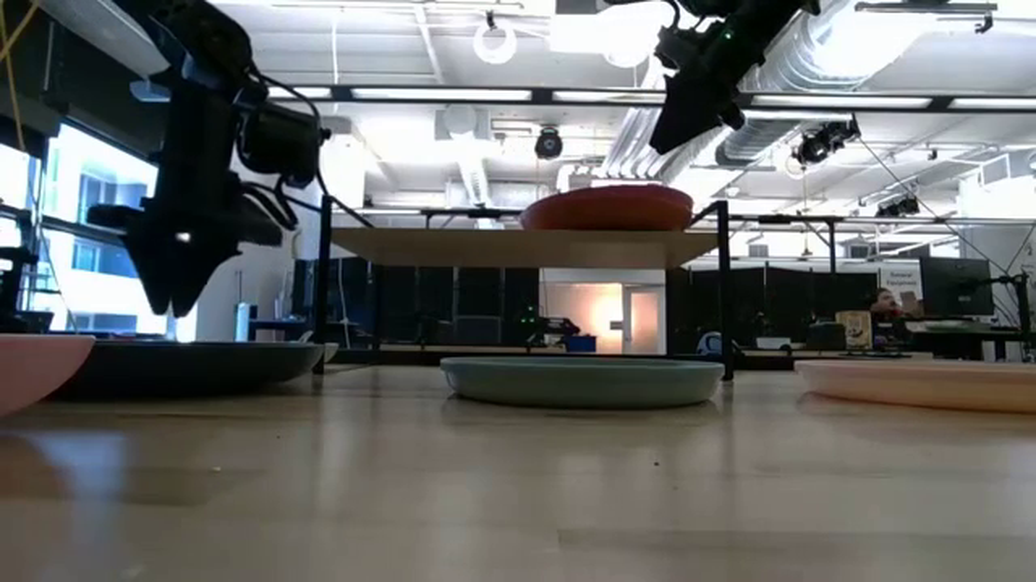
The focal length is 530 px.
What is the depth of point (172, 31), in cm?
46.5
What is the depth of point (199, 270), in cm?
48.7
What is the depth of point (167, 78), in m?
0.470
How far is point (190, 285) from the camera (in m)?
0.480
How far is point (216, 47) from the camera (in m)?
0.480
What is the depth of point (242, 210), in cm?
44.8
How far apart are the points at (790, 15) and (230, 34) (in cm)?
56.4
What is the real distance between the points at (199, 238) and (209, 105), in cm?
12.3
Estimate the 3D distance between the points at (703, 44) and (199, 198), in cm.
54.3
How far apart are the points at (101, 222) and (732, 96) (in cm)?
65.7
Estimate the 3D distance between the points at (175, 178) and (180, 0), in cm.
16.2
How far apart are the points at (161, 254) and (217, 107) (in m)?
0.146
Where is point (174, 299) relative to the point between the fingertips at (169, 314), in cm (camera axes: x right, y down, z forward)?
1.3, -1.4, -1.3
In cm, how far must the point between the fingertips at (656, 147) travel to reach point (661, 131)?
2.5
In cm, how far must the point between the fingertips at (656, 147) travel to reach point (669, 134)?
2.9
